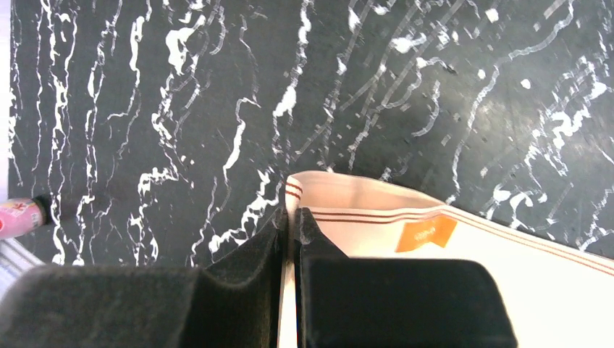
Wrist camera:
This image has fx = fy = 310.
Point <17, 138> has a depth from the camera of 41.9 cm.
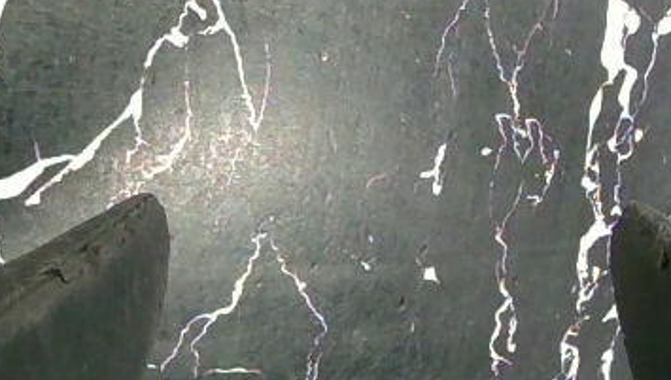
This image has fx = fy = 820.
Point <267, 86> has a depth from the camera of 21.6 cm.
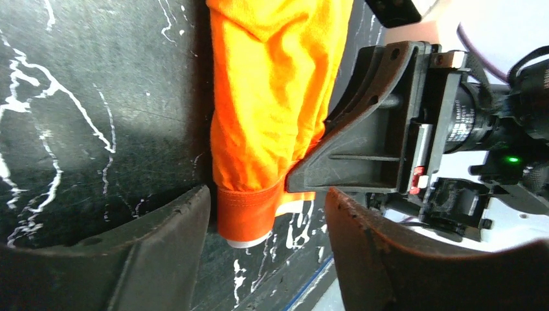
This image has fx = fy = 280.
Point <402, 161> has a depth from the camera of 18.5 cm.
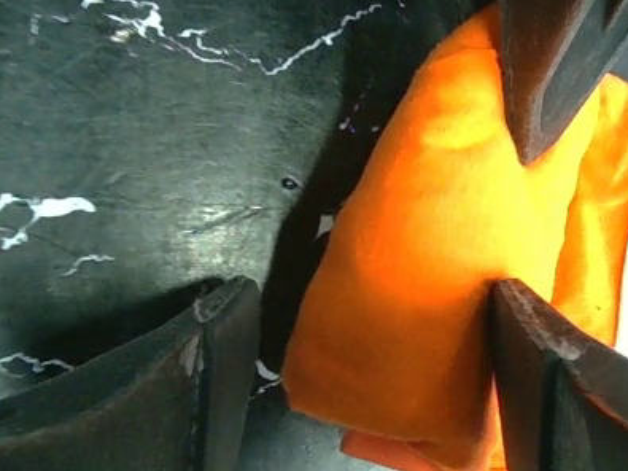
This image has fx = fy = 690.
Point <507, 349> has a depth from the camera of 12.3 cm.
